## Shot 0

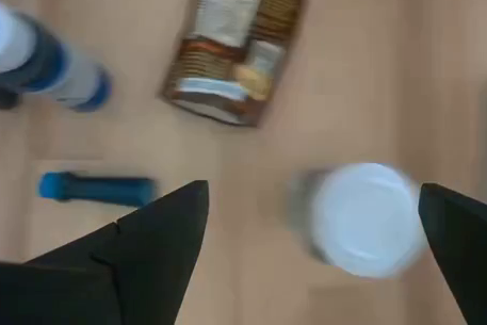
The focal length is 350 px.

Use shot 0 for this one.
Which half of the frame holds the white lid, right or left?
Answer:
right
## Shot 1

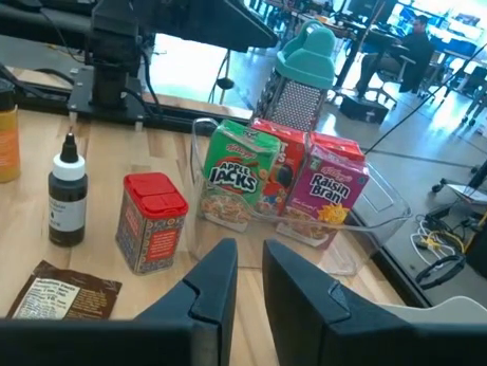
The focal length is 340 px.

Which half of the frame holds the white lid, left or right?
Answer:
left
